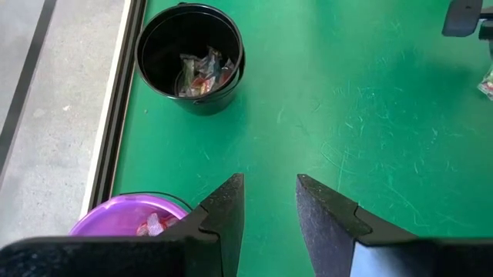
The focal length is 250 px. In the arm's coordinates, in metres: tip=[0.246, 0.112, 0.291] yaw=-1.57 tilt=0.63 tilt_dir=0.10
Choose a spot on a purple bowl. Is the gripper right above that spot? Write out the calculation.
Purple bowl: at (115, 218)
Going straight down, the gripper lands at: (269, 203)
Gap right in the image ≈ -0.183 m
Gap up in the image ≈ -0.020 m
Image right, in the arm's axes = (cos(yaw), sin(yaw)) = (cos(-1.57), sin(-1.57)) = (0.001, -1.000)
Image up, in the arm's axes = (-sin(yaw), cos(yaw)) = (1.000, 0.001)
Move = gap right × image right + gap up × image up = -0.183 × (0.001, -1.000) + (-0.020) × (1.000, 0.001) = (-0.020, 0.183) m
Target = tip + move = (0.246, 0.112) + (-0.020, 0.183) = (0.226, 0.295) m
Distance to move = √((-0.020)² + 0.183²) = 0.184 m
Lined up (within 0.02 m)? 0.184 ≥ 0.02, so no
